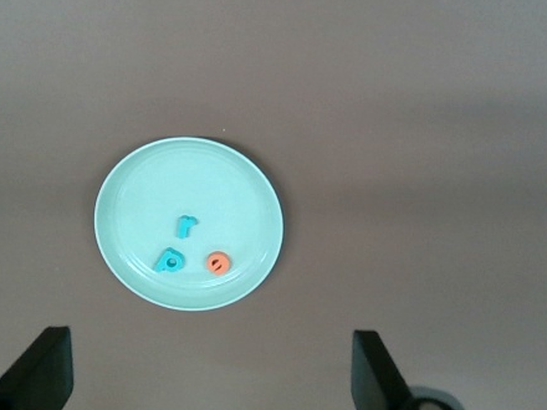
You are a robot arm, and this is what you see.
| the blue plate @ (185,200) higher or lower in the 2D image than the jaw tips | higher |
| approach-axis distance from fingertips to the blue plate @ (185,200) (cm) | 34.9 |
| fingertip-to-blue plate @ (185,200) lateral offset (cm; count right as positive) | -5.2 |
